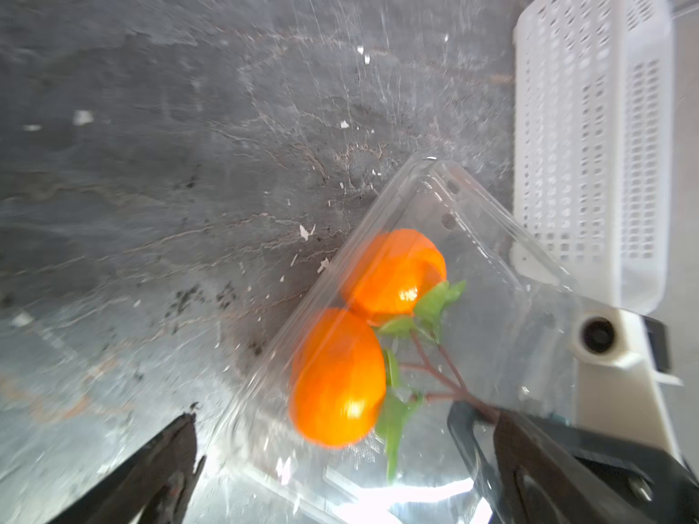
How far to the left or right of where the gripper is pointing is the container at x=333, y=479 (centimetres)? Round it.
1 centimetre left
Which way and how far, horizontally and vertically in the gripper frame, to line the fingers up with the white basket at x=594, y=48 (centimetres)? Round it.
21 centimetres right and 12 centimetres up
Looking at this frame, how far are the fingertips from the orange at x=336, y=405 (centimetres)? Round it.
Around 4 centimetres
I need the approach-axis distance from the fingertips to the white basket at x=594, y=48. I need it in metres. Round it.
Around 0.25 metres
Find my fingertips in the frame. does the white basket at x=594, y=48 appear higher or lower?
Higher
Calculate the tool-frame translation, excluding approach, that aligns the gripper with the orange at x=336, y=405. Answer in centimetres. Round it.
1 centimetre left and 3 centimetres down
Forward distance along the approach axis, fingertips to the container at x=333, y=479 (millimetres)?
Around 61 millimetres
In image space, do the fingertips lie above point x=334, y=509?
Yes
